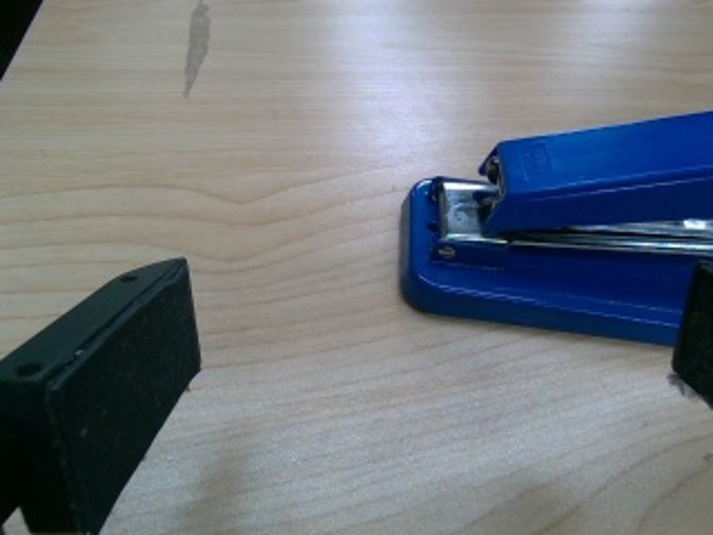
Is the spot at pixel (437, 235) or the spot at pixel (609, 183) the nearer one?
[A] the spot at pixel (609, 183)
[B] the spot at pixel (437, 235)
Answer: [A]
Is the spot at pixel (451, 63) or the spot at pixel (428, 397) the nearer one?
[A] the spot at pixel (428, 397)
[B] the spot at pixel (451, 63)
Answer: [A]
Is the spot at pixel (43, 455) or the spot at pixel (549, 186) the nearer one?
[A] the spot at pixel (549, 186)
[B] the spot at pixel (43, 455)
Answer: [B]
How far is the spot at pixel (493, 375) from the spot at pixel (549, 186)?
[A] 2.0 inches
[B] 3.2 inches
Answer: [A]
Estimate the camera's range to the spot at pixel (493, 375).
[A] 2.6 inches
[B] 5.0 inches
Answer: [B]
